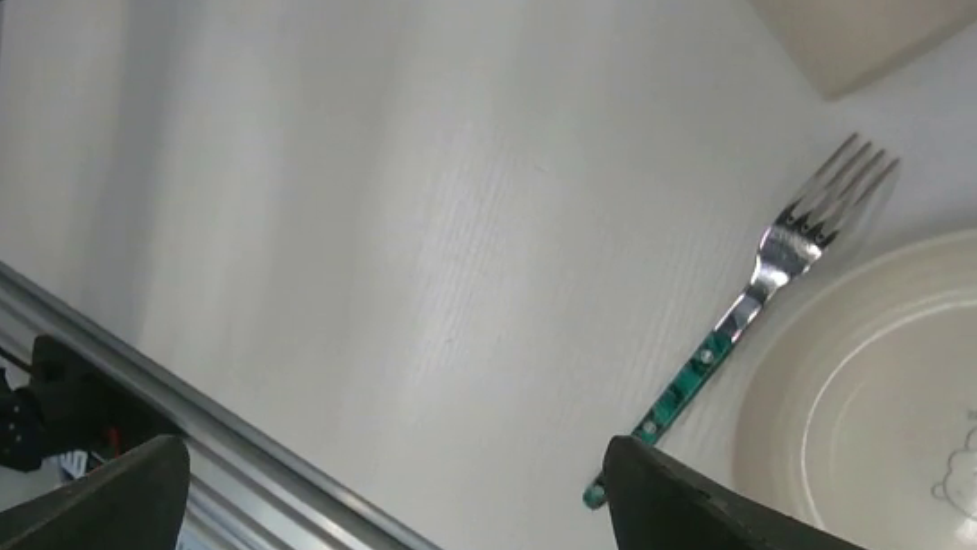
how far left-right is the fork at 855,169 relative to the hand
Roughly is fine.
Best guess: 19 cm to the right.
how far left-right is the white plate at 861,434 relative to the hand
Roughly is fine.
Best guess: 20 cm to the right.
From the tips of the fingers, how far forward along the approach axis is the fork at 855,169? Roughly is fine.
About 17 cm, forward only.
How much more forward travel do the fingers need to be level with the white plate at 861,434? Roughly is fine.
Around 9 cm to go.
